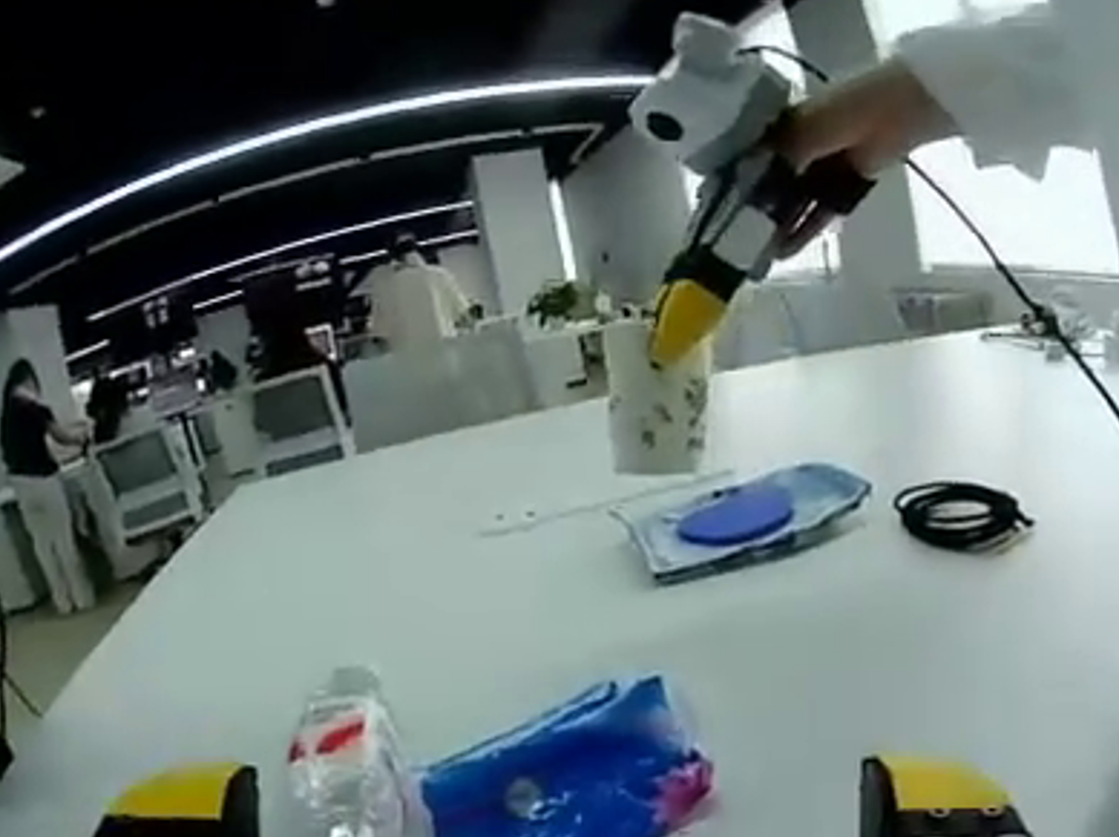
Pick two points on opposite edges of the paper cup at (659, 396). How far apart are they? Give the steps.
Physical size ≈ 5.4 cm
Edges: (611, 396), (706, 396)
Size in pixels = 706 − 611 = 95 px
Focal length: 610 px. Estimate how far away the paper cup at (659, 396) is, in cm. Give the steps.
Distance = focal length × physical size / size in pixels = 610 × 5.4 / 95 = 34.7 cm
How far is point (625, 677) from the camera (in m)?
0.360
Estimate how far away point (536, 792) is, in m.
0.258
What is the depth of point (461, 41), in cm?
313.8
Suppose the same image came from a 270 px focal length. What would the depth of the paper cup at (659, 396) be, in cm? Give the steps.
Distance = focal length × physical size / size in pixels = 270 × 5.4 / 95 = 15.3 cm
